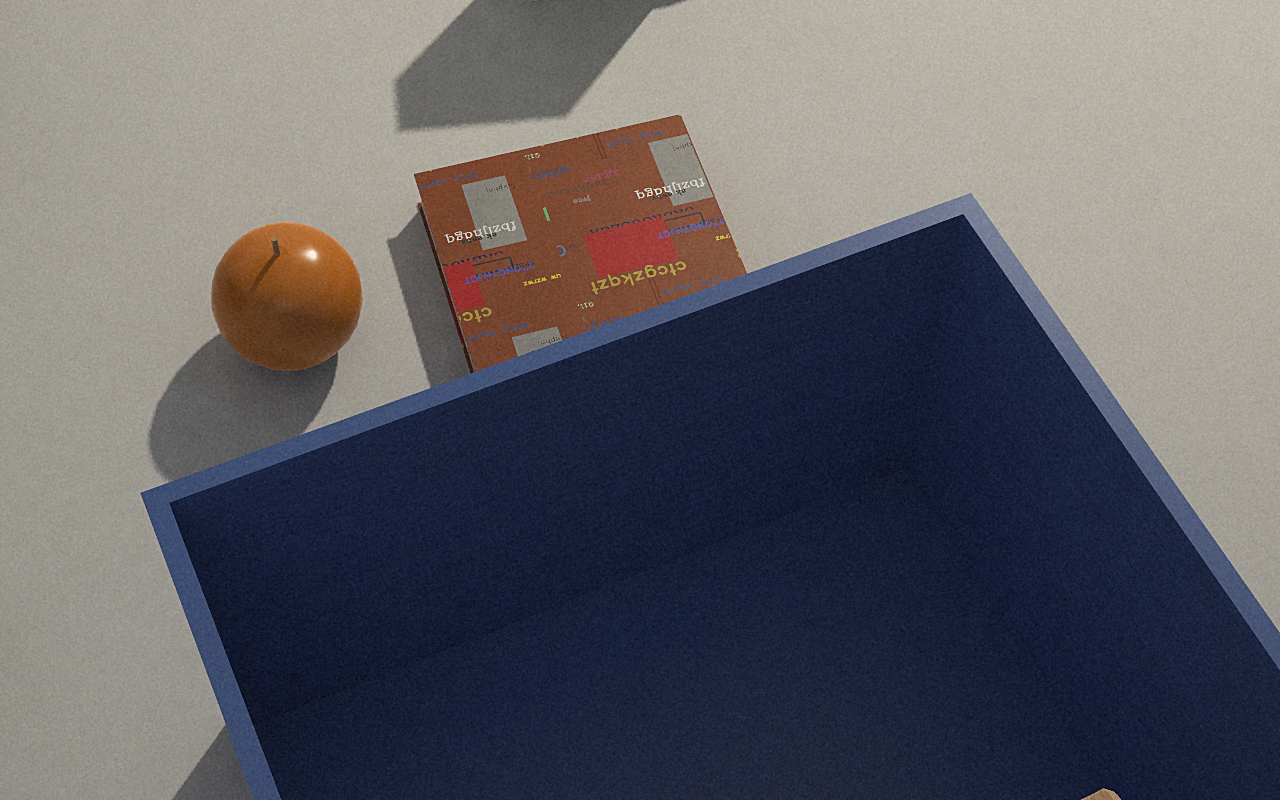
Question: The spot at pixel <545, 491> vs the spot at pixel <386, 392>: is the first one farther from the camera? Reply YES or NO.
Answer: NO

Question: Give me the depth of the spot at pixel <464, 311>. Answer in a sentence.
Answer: The distance from the camera to the spot at pixel <464, 311> comes out to 861 mm.

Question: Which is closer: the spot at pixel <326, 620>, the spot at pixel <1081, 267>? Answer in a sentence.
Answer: When the spot at pixel <326, 620> and the spot at pixel <1081, 267> are compared by distance to the camera, the closer is the spot at pixel <326, 620>.

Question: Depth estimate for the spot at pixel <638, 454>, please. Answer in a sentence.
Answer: The distance from the camera to the spot at pixel <638, 454> is 737 mm.

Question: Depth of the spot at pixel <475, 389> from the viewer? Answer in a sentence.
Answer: The spot at pixel <475, 389> has a depth from the camera of 660 mm.

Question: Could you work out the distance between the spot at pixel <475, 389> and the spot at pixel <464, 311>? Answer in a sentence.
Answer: The distance separating the spot at pixel <475, 389> and the spot at pixel <464, 311> is roughly 206 mm.

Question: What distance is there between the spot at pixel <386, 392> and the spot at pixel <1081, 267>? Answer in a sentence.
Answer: The 3D distance between the spot at pixel <386, 392> and the spot at pixel <1081, 267> comes to 313 mm.

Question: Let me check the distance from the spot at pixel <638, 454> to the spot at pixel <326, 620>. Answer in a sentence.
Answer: In the real scene, the spot at pixel <638, 454> and the spot at pixel <326, 620> are separated by 128 mm, point to point.

